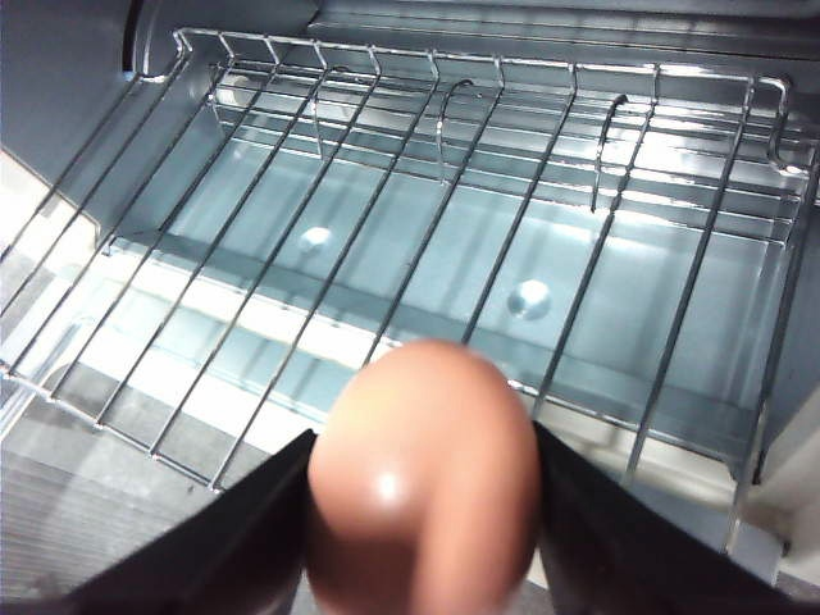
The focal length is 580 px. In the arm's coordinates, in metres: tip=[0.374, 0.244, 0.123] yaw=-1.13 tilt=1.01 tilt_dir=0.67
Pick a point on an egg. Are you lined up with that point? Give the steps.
Egg: pixel (423, 475)
Spot straight below the gripper: (424, 444)
Offset right in the picture ≈ 0.011 m
Offset up in the picture ≈ -0.017 m
Picture right, in the arm's axes = (cos(yaw), sin(yaw)) = (cos(-1.13), sin(-1.13)) = (0.427, -0.904)
Picture up, in the arm's axes = (-sin(yaw), cos(yaw)) = (0.904, 0.427)
Move = offset right * picture right + offset up * picture up = 0.011 * (0.427, -0.904) + (-0.017) * (0.904, 0.427) = (-0.011, -0.017) m
Goal = tip + move = (0.374, 0.244) + (-0.011, -0.017) = (0.363, 0.227) m
Distance to move = sqrt((-0.011)^2 + (-0.017)^2) = 0.02025 m
Lined up (within 0.02 m)? 0.02025 >= 0.02, so no
